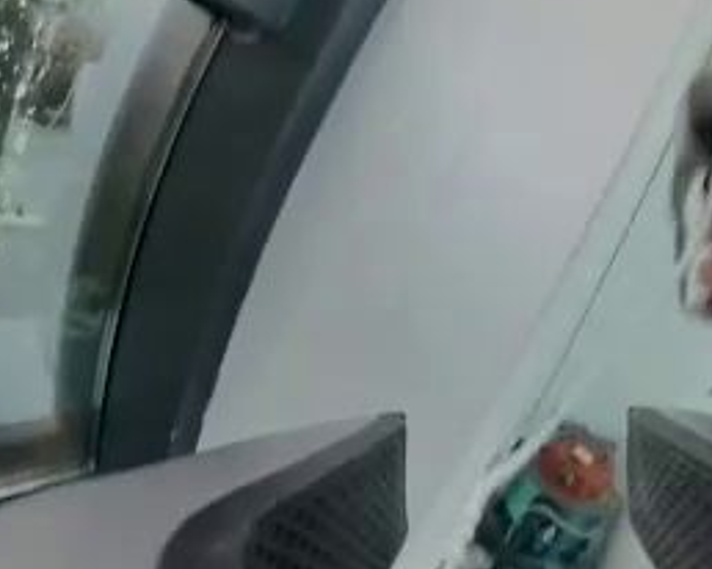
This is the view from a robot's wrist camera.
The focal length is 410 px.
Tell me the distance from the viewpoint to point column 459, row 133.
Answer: 10.5 in.
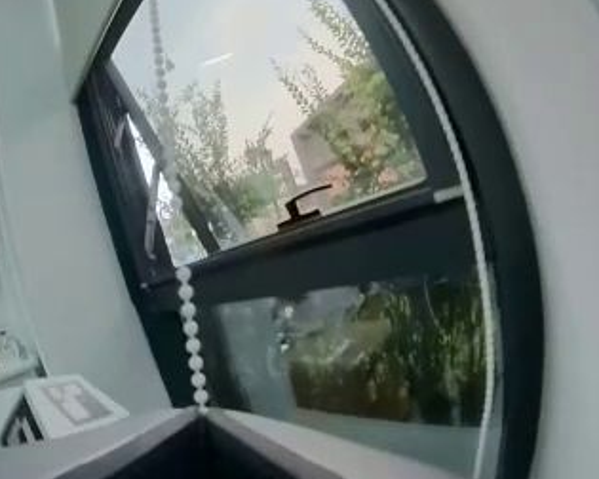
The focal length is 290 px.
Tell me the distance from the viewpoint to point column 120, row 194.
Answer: 25.8 in.
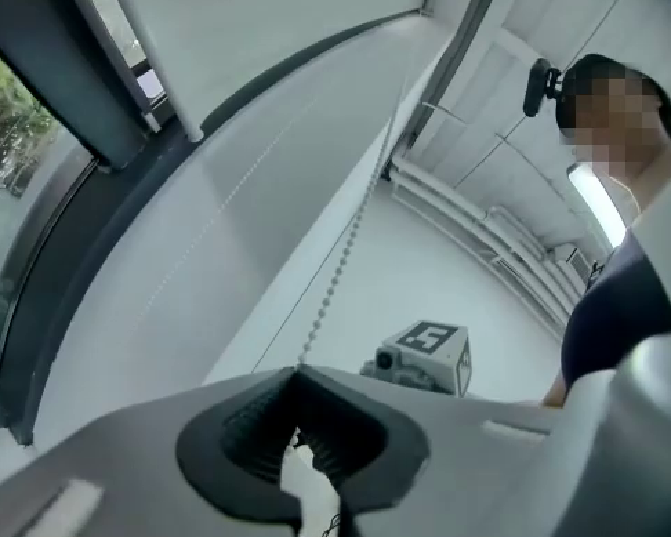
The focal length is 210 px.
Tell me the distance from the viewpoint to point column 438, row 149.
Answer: 68.1 in.
